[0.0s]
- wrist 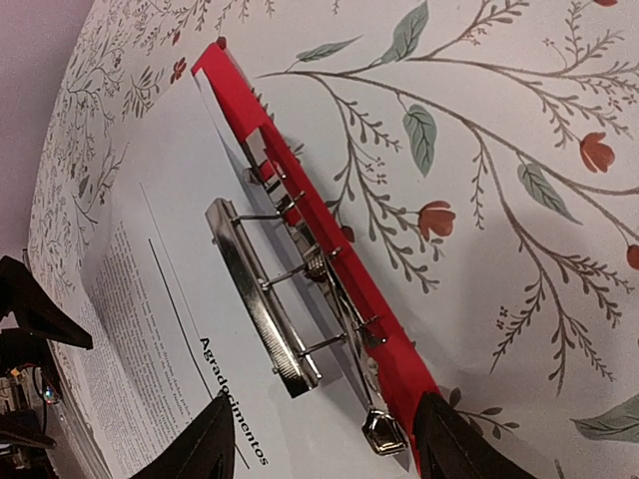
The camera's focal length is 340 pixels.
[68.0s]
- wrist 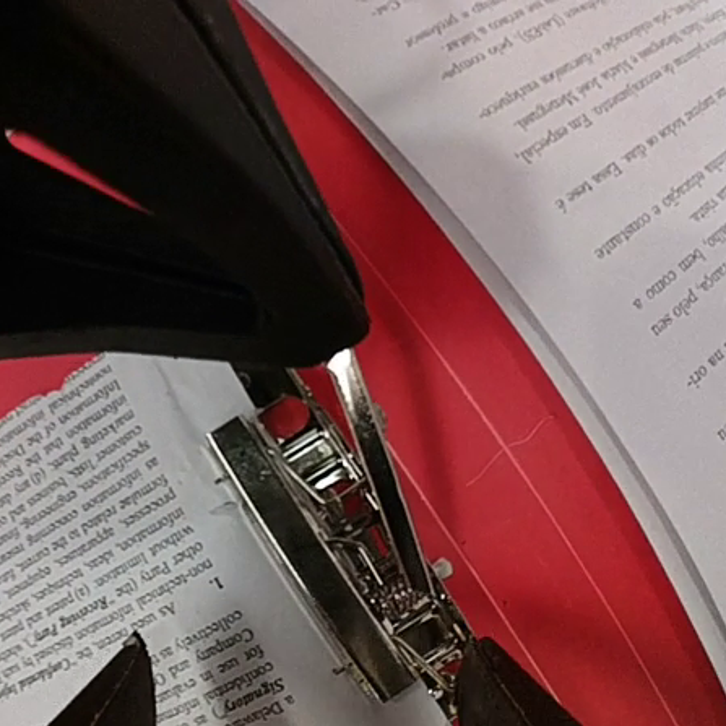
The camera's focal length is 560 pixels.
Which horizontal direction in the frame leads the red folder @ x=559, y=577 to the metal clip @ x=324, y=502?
Left

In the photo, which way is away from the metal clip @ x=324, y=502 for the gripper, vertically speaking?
Down

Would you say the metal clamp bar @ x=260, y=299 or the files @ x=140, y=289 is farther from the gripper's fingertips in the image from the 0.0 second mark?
The files

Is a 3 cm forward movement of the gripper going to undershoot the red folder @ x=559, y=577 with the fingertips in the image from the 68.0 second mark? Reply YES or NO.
NO

